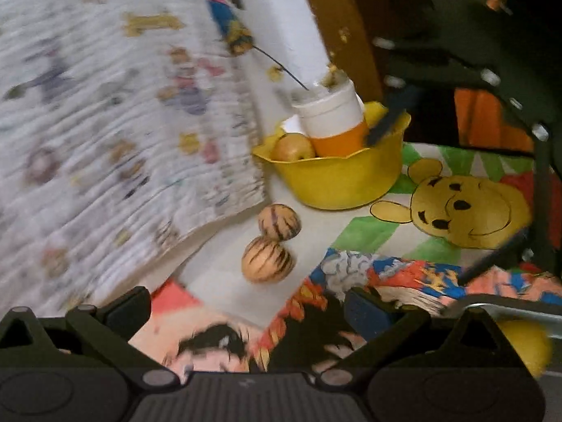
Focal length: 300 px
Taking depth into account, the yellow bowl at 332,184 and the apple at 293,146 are 72 millimeters apart.
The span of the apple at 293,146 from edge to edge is 52 millimeters.
